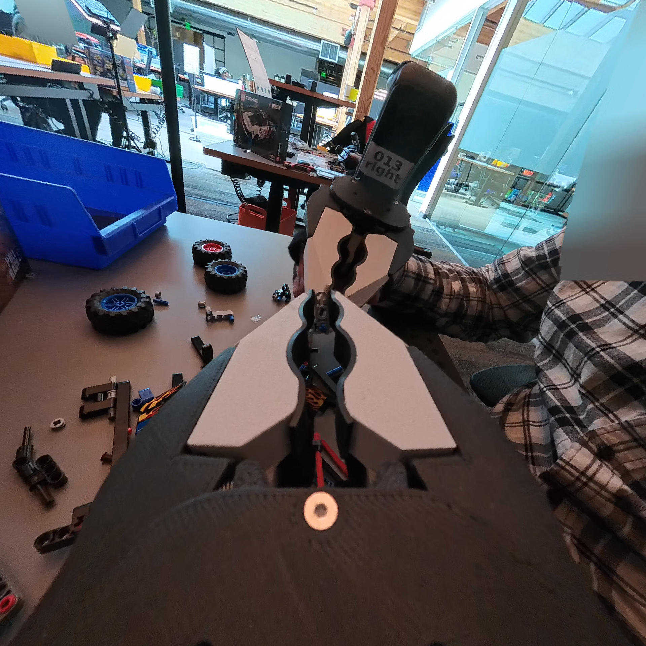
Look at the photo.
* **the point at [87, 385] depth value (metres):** 0.23
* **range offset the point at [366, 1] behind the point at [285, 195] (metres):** 1.78
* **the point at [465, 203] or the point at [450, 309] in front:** point at [450, 309]
